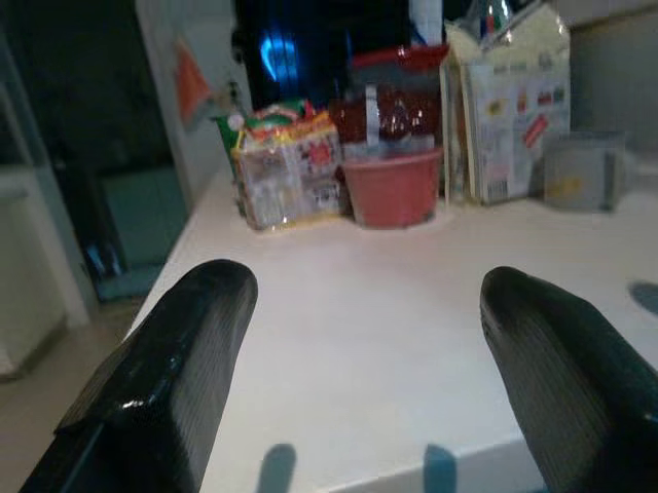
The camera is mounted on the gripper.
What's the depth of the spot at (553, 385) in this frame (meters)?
0.070m

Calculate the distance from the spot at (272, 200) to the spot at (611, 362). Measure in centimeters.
52.0cm

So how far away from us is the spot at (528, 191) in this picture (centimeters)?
53.6cm

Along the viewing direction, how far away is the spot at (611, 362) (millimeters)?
62mm

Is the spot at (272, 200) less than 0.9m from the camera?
yes

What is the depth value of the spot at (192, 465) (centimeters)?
6.9cm

